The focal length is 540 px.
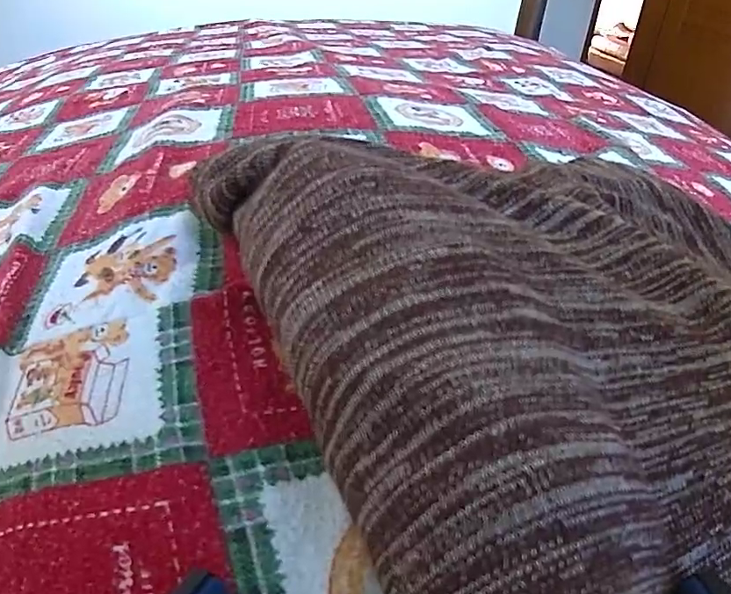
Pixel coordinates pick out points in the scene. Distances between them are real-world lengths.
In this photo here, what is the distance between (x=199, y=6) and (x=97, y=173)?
1804 millimetres

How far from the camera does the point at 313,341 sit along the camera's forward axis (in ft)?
0.405

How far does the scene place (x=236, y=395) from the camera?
0.527ft

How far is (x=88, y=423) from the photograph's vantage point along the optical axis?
0.486 ft

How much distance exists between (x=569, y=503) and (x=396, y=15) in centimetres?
224.2

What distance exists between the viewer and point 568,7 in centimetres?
363.7

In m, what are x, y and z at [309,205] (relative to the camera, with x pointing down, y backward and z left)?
(-0.026, -0.151, 0.016)

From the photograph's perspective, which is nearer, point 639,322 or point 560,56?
point 639,322

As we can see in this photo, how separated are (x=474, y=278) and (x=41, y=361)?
155 mm

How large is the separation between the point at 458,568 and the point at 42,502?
118mm

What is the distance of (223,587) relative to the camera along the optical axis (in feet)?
0.328

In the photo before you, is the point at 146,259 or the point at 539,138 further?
the point at 539,138

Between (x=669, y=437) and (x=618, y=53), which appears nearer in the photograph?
(x=669, y=437)

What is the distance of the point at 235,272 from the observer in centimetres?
21.1

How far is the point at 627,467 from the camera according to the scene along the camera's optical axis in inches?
3.65

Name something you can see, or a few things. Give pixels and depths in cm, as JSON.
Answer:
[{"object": "red quilt", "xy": [26, 369], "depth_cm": 16.9}, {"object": "knitted garment", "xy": [553, 387], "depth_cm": 10.0}, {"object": "brown sweater", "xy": [553, 439], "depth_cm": 9.0}]

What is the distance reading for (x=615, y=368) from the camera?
12.5 cm

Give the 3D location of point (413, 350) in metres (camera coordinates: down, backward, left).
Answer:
(0.011, -0.107, -0.010)
